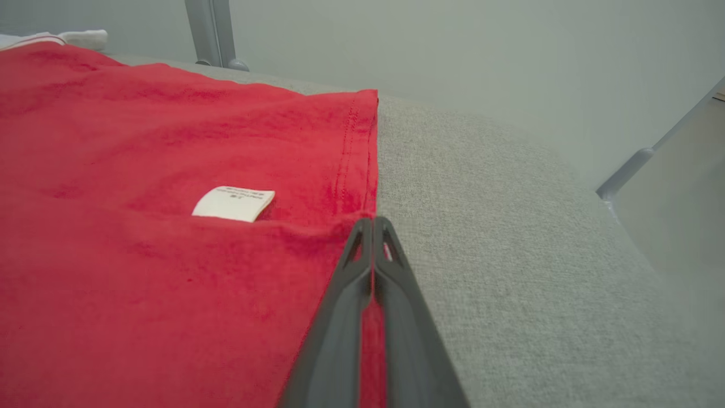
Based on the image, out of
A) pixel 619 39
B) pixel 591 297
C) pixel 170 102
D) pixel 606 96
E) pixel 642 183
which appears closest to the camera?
pixel 591 297

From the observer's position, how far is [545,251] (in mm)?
171

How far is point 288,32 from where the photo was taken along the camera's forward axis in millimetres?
499

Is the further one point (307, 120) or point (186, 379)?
point (307, 120)

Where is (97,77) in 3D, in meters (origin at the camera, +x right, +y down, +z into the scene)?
(-0.181, -0.086, 0.182)

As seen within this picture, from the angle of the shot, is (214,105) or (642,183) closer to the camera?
(214,105)

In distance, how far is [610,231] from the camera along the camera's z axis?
0.682 ft

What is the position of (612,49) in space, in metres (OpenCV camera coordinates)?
(0.458, -0.283, 0.490)

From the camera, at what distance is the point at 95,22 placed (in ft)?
1.552

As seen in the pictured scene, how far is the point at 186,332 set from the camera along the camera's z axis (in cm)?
9.8

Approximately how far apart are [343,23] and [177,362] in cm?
54.1

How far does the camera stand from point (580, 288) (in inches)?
6.22

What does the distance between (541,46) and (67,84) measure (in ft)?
2.119

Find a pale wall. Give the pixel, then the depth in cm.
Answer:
[453, 45], 50.2 cm

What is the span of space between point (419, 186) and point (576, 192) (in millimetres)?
153

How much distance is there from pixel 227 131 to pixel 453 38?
1.558ft

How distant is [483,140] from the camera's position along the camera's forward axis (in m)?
0.254

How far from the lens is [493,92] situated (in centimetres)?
56.3
